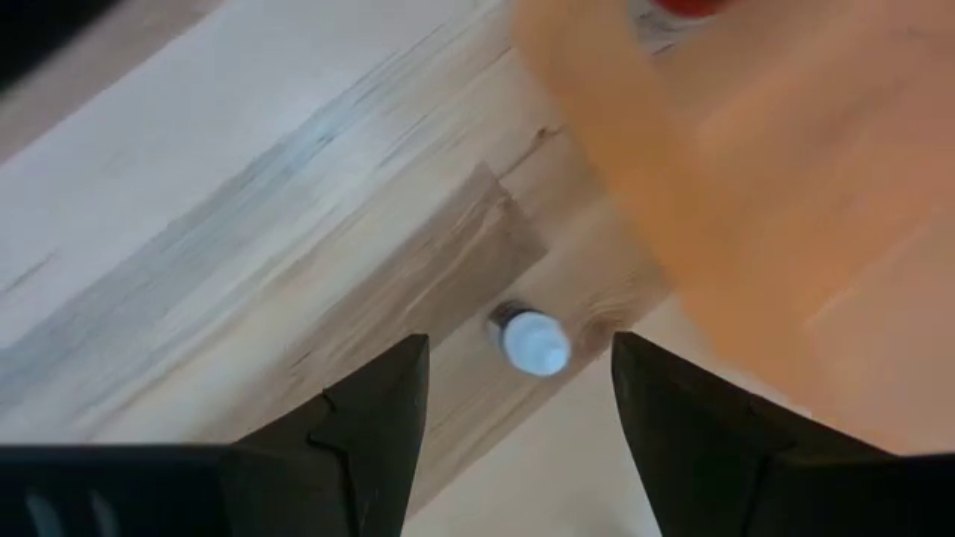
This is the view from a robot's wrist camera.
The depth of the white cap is 137 millimeters.
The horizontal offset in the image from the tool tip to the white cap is 5 millimeters to the right.
